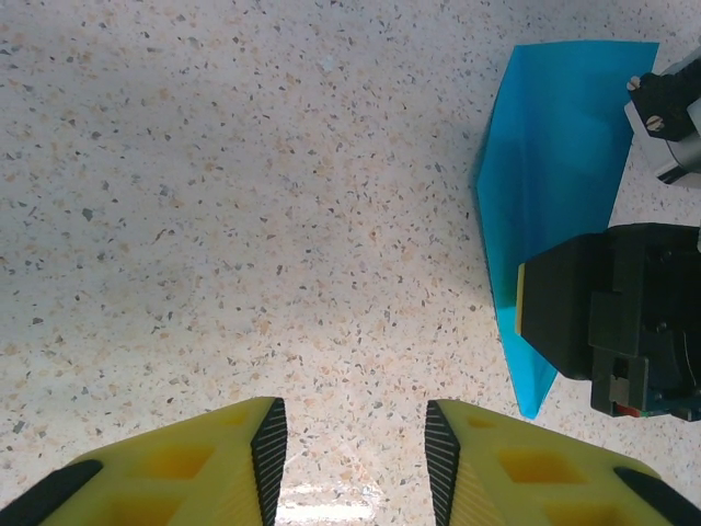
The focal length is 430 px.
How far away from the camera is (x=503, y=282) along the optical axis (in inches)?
9.10

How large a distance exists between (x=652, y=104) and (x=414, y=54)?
0.358 ft

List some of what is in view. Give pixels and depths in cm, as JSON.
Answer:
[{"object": "paper plane", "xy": [548, 164], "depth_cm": 22.7}]

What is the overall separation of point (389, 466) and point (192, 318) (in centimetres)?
11.3

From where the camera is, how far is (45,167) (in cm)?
14.8

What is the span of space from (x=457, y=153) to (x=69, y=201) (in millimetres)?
176

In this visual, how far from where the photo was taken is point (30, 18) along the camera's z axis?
14.9 centimetres

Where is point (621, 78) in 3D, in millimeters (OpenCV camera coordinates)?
(133, -90, 206)

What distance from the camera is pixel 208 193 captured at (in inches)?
6.72

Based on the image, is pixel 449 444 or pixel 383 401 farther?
pixel 383 401

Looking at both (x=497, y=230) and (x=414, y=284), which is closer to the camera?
(x=414, y=284)

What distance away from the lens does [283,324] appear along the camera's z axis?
181 millimetres

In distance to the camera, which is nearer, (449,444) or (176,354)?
(449,444)

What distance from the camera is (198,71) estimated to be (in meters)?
0.171

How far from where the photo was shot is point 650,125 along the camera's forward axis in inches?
6.30

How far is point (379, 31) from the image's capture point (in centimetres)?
20.8

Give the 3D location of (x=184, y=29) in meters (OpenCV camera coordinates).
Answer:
(-0.067, -0.094, 0.170)

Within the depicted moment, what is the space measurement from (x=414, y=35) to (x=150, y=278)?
0.566ft
